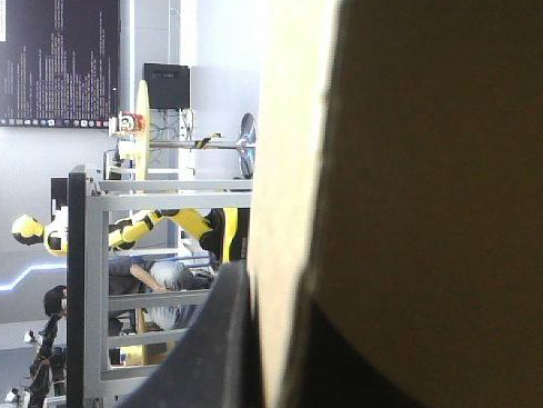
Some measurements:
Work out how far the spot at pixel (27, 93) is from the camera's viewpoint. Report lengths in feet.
14.8 feet
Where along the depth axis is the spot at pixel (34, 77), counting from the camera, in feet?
14.8 feet
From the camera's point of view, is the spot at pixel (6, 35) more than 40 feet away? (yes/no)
No
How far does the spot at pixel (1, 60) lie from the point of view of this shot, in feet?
14.5 feet
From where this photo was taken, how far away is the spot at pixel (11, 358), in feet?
14.2 feet
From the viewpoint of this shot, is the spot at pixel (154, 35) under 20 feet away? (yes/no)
Yes
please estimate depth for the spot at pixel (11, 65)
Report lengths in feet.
14.6 feet
